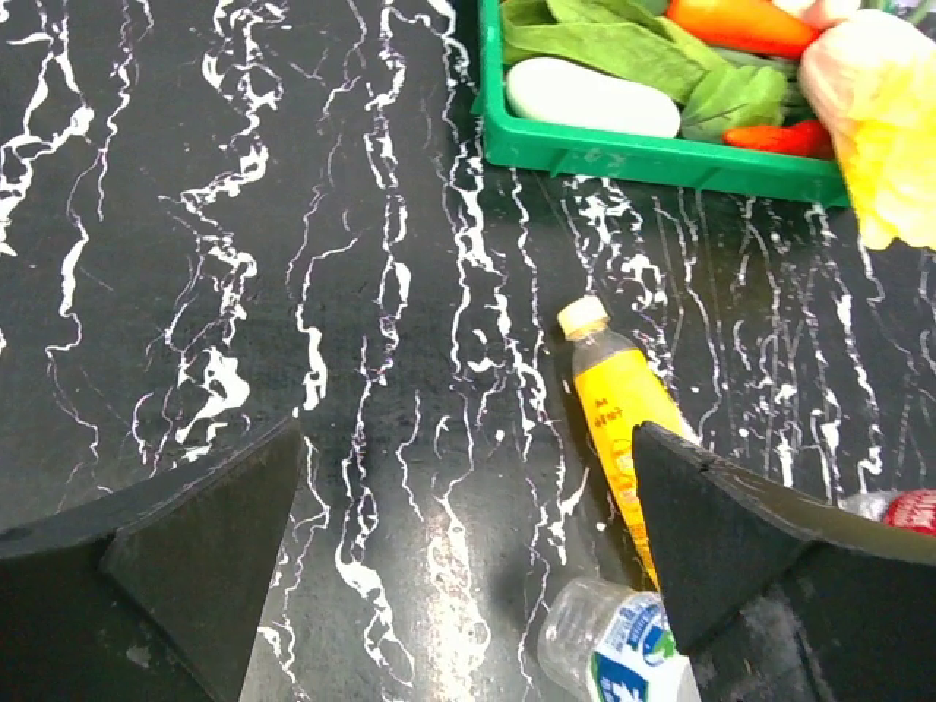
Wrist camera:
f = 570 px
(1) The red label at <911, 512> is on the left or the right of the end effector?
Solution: Right!
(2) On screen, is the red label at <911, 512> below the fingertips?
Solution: Yes.
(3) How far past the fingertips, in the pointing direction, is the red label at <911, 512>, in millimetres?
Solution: Still 78 millimetres.
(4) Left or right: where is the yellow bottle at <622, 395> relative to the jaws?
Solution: The yellow bottle at <622, 395>? right.
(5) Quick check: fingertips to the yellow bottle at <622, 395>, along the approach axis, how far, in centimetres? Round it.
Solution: The yellow bottle at <622, 395>: 13 centimetres.
